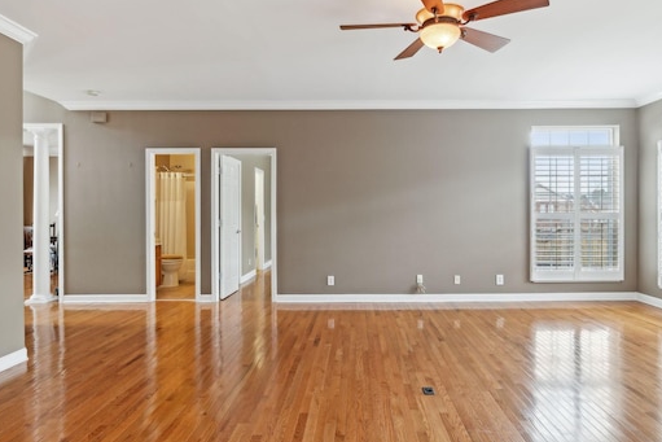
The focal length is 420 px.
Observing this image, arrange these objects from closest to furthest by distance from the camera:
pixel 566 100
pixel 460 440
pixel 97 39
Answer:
pixel 460 440 < pixel 97 39 < pixel 566 100

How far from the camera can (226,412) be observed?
8.66ft

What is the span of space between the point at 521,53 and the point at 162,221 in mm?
6427

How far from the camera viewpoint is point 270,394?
288cm

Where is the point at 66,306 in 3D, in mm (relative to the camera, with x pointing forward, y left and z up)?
(5710, 3424, -1106)

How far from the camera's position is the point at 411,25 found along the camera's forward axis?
268 centimetres

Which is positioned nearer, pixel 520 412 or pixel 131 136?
pixel 520 412

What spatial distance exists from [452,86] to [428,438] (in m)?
3.92

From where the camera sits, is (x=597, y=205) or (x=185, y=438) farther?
(x=597, y=205)

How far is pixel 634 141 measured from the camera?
545 cm

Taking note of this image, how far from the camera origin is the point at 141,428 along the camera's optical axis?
2478 mm

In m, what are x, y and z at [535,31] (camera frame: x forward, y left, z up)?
(3.30, -1.68, 1.55)

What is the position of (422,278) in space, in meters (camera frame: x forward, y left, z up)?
(5.65, -1.26, -0.77)

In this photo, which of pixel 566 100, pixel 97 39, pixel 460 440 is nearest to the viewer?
pixel 460 440

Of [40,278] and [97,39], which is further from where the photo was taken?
[40,278]

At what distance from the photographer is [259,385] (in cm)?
303

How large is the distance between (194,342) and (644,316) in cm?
494

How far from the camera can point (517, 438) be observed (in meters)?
2.24

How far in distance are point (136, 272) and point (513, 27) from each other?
5341mm

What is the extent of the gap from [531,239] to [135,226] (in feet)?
17.5

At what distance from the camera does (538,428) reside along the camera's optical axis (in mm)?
2336

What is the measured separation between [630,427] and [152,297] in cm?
544

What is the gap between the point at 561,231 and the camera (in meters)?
5.45
